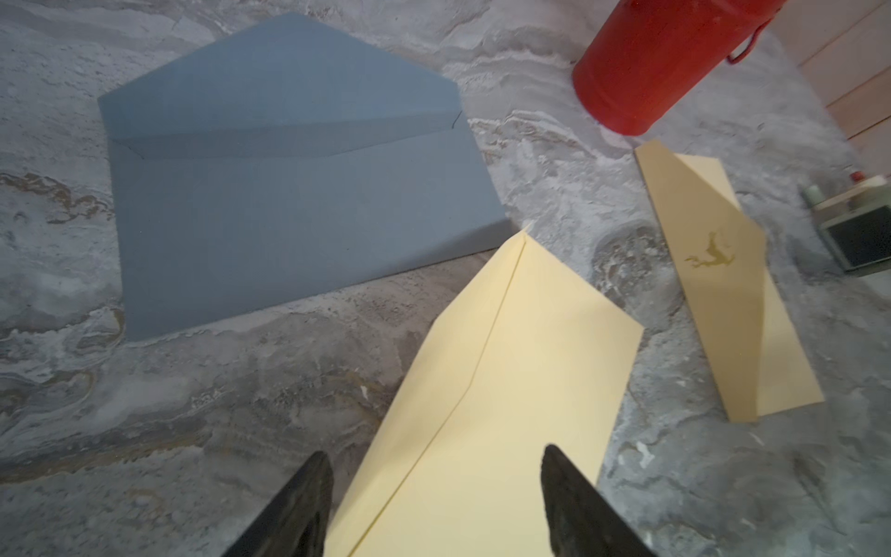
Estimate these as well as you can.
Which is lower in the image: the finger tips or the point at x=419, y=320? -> The finger tips are lower in the image.
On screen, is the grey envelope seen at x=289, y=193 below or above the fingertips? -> In the 2D image, the grey envelope seen at x=289, y=193 is above the fingertips.
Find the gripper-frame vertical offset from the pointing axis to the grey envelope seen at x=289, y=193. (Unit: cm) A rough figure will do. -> Move 5 centimeters up.
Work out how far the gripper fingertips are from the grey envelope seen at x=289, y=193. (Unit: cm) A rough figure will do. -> Something like 16 centimeters.
